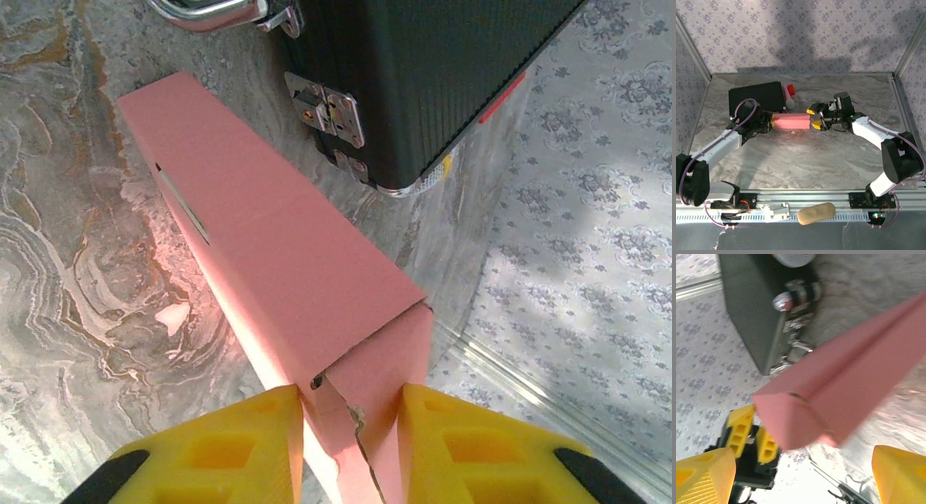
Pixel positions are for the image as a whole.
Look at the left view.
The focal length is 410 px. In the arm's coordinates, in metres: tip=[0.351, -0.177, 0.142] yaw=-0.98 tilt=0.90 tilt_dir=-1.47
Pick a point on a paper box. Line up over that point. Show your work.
Paper box: pixel (274, 273)
Where the gripper would land: (346, 407)
Gap right in the picture ~ 0.005 m (measured parallel to the ground, though from here the point appears left of the landing spot)
Gap up in the picture ~ 0.022 m
Picture right, in the arm's axes = (cos(yaw), sin(yaw)) = (cos(-0.98), sin(-0.98)) = (0.557, -0.830)
Picture up, in the arm's axes = (-sin(yaw), cos(yaw)) = (0.830, 0.557)
Move = gap right * picture right + gap up * picture up = 0.005 * (0.557, -0.830) + 0.022 * (0.830, 0.557) = (0.021, 0.008) m
Target = tip + move = (0.351, -0.177) + (0.021, 0.008) = (0.372, -0.169) m
Length of the move = sqrt(0.021**2 + 0.008**2) = 0.022 m
Lined up before moving (within 0.02 m)? 0.022 >= 0.02, so no
